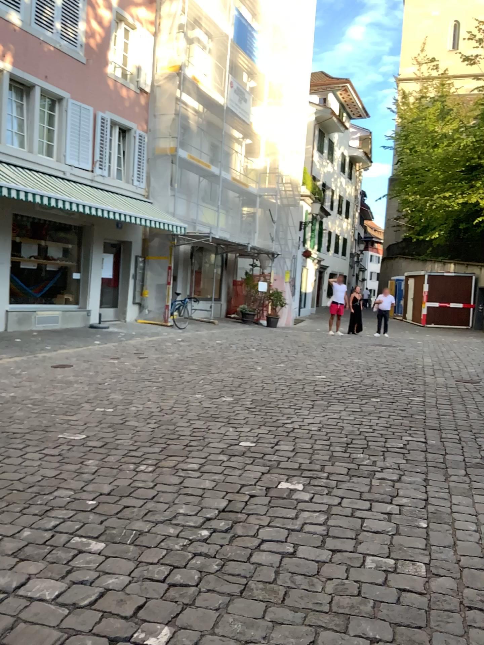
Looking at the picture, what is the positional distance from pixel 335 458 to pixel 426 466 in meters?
0.60

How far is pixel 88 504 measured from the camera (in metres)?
2.95

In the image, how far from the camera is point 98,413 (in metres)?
4.88

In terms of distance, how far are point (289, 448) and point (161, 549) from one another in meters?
1.63

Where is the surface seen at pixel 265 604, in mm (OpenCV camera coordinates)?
(91, 1107, 2066)

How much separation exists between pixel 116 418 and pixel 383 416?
7.75 feet

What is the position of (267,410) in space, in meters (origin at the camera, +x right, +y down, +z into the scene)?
(0.24, 0.88, 4.99)

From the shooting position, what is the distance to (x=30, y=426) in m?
4.47

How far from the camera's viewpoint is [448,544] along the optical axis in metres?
2.53

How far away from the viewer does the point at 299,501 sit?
3008 mm

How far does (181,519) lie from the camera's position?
9.09 ft

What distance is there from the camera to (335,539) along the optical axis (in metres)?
2.57

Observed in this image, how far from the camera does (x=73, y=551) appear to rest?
2445 millimetres

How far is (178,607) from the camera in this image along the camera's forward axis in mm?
2055

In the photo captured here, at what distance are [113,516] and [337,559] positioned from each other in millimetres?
1163

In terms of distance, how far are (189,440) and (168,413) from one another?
0.86m

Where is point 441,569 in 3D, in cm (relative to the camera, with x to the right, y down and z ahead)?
(86, 109, 231)
